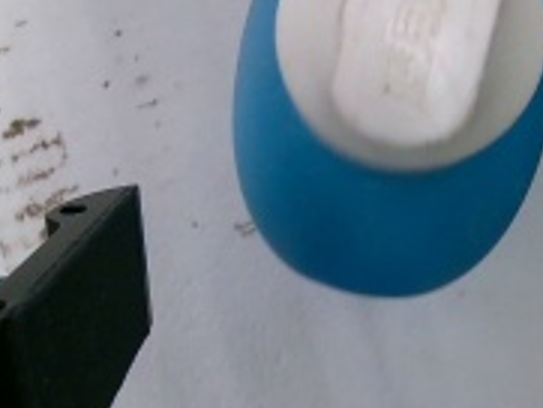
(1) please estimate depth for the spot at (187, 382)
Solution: roughly 0.27 m
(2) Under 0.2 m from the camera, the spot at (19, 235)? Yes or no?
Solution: no
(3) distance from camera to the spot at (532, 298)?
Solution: roughly 0.26 m
